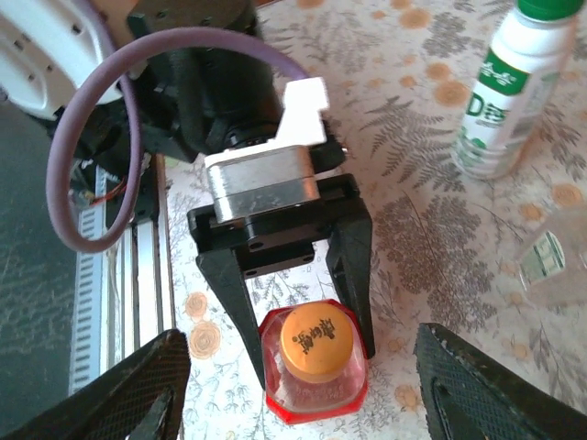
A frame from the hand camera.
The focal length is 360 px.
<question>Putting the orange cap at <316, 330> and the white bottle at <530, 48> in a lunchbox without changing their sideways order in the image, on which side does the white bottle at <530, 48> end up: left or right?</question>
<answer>right</answer>
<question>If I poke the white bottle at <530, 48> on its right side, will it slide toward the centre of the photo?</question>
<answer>yes</answer>
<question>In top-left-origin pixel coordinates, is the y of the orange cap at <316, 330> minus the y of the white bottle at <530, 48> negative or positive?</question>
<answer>positive</answer>
